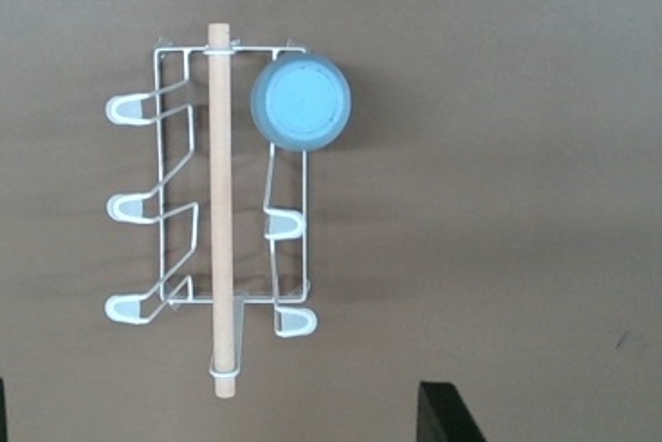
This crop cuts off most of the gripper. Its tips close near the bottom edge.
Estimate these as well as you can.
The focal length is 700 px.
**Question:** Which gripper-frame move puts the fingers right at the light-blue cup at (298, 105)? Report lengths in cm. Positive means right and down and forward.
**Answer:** +3.9, -7.1, +30.5

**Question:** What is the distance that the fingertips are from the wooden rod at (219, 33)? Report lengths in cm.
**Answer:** 31.2

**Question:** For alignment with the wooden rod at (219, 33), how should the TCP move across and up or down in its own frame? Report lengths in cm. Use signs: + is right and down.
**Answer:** -1.3, -11.7

